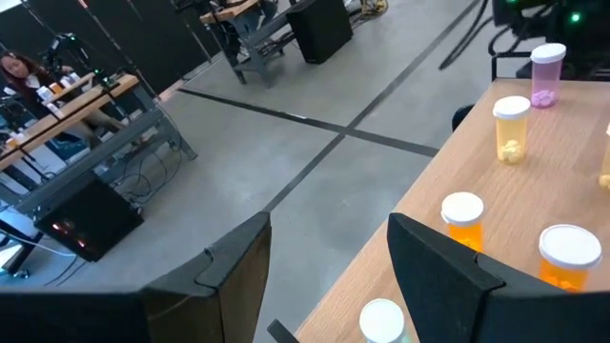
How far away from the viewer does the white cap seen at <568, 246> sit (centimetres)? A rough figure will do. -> ~17cm.
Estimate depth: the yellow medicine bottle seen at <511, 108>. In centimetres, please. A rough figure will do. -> ~26cm.
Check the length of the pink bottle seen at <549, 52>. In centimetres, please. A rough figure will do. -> ~6cm.
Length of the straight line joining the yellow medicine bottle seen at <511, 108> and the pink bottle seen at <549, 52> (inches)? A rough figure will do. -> ~4in.
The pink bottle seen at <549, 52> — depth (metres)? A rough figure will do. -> ~0.29m.
